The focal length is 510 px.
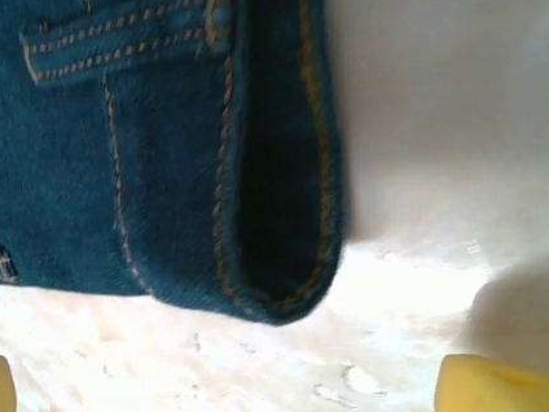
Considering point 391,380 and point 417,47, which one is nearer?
point 417,47

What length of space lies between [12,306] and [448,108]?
189 millimetres

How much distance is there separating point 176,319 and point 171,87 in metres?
0.074

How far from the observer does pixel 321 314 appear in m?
0.120

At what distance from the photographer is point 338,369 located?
12.2cm

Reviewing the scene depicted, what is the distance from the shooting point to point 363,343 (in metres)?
0.116

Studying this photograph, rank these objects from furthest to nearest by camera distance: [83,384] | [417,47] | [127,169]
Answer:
[83,384] → [127,169] → [417,47]

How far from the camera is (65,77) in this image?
11.7 cm

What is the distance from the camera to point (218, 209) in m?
0.101

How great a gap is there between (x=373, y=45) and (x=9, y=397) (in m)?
0.093

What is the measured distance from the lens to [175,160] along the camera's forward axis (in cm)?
10.4

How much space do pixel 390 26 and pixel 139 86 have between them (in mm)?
52

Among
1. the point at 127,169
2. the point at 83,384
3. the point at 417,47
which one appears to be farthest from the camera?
the point at 83,384

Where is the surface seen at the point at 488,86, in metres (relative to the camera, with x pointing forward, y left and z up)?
(0.086, -0.035, 0.020)

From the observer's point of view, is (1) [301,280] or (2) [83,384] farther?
(2) [83,384]

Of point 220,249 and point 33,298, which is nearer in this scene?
point 220,249

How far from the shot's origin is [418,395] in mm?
113

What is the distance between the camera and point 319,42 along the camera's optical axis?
3.72 inches

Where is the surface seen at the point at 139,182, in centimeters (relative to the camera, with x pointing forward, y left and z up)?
(11.1, 3.0, 0.5)

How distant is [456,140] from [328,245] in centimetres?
3.2

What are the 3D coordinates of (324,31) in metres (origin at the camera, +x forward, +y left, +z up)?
(0.095, -0.009, 0.032)

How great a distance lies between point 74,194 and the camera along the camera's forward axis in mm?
131
